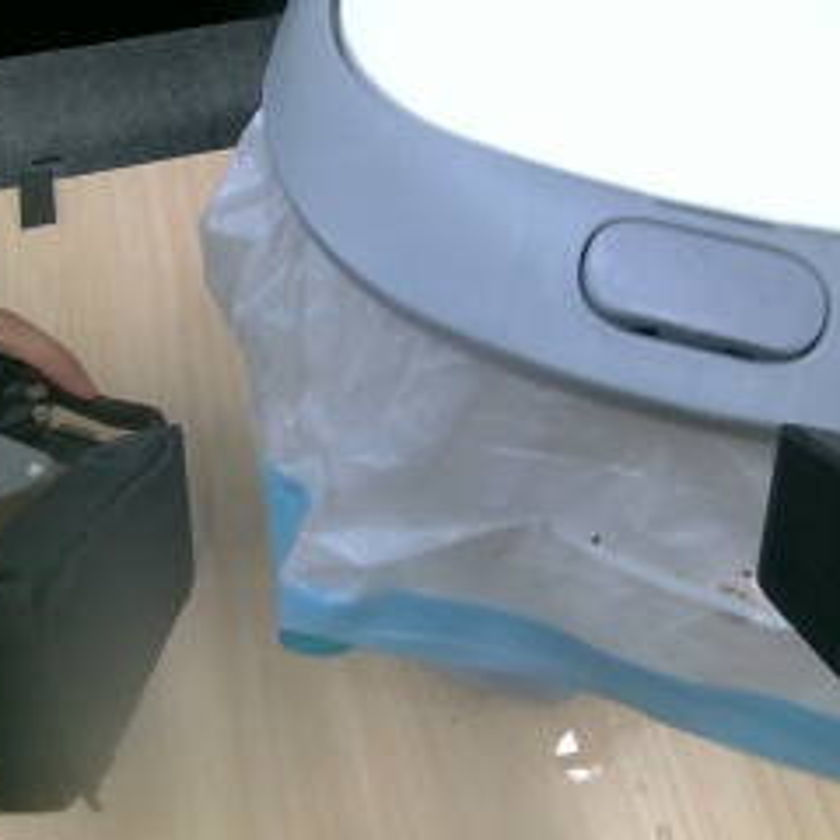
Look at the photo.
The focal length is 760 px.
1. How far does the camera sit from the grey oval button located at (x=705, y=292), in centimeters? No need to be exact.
13
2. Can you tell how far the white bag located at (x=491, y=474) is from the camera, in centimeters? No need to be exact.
16
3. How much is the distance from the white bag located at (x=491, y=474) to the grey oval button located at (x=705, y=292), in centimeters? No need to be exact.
5
